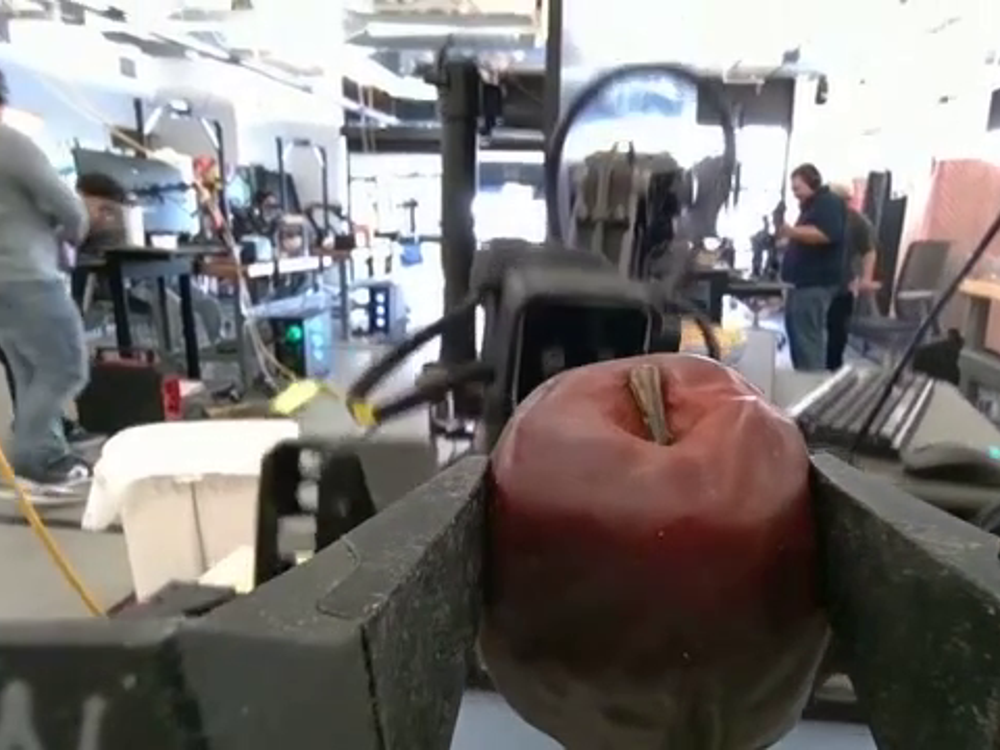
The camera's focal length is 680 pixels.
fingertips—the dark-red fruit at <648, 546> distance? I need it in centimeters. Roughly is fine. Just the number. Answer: 2
